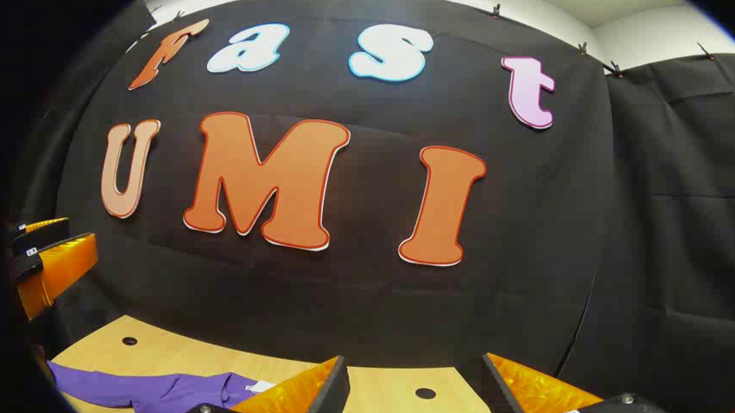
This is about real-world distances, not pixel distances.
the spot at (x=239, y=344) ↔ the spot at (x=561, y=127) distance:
1.11 meters
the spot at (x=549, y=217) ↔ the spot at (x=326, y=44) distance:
0.74 meters
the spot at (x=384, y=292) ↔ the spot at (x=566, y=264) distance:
0.52 meters
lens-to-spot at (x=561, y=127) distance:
0.58 meters
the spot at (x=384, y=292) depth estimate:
0.61 meters
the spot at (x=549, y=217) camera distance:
0.60 meters
